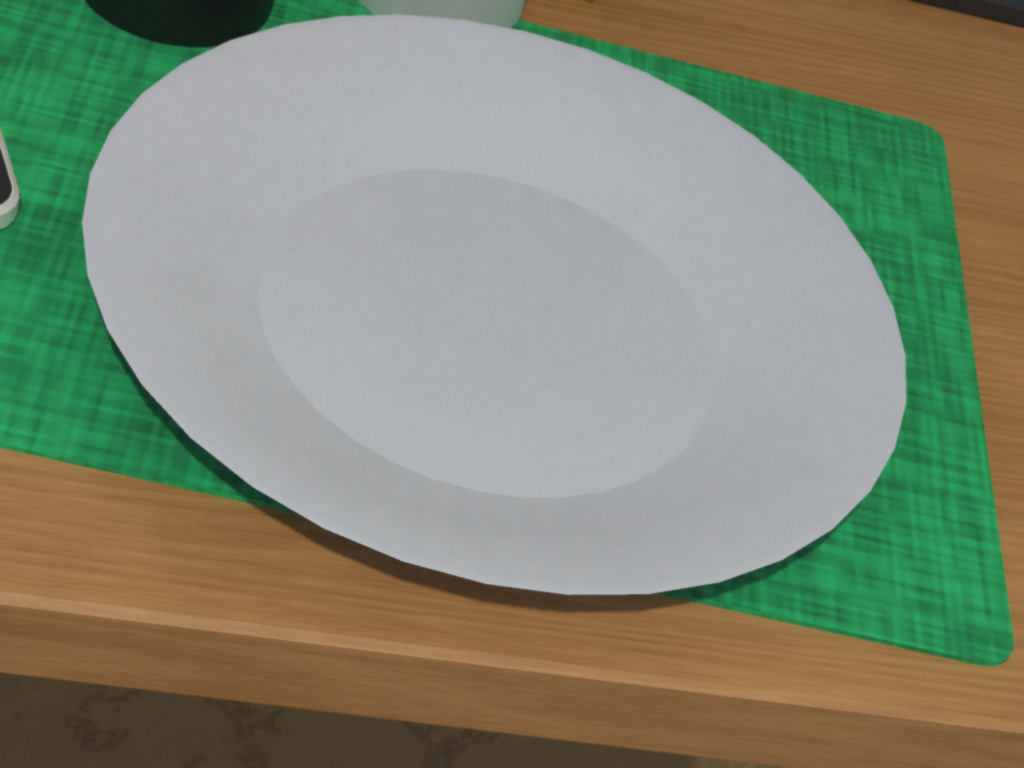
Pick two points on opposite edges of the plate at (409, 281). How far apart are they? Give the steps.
True size ≈ 21.5 cm
Edge pixels: (87, 194), (902, 414)
Apparent size = √((902 − 87)² + (414 − 194)²) = 844 px
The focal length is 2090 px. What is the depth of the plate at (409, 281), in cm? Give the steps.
Depth = focal length × true size / apparent size = 2090 × 21.5 / 844 = 53.2 cm
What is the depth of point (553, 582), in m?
0.468
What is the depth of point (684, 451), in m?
0.539
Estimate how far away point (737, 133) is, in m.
0.612
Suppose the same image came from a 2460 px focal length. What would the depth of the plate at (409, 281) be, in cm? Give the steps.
Depth = focal length × true size / apparent size = 2460 × 21.5 / 844 = 62.7 cm
